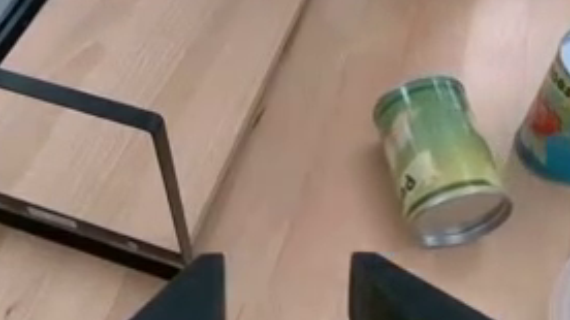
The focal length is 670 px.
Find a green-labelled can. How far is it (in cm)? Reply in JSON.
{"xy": [455, 201], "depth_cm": 42.2}
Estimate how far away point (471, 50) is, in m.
0.57
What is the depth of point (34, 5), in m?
0.59
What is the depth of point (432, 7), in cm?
59.6
